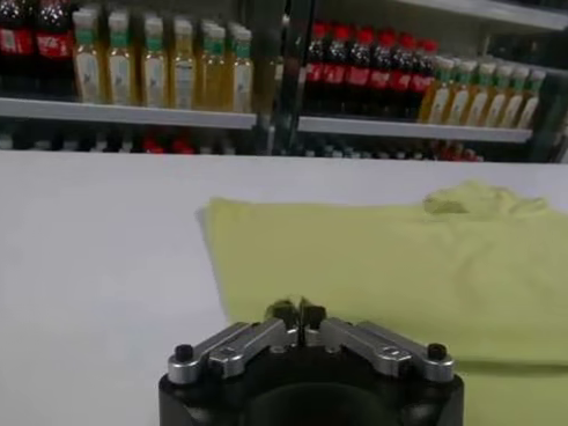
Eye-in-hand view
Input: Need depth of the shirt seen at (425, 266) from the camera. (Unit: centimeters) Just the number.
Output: 35.1
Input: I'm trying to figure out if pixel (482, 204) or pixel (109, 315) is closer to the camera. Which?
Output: pixel (109, 315)
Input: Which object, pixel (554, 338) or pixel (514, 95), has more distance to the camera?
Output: pixel (514, 95)
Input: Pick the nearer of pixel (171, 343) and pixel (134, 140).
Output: pixel (171, 343)
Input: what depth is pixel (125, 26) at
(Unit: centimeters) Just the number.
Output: 86.4
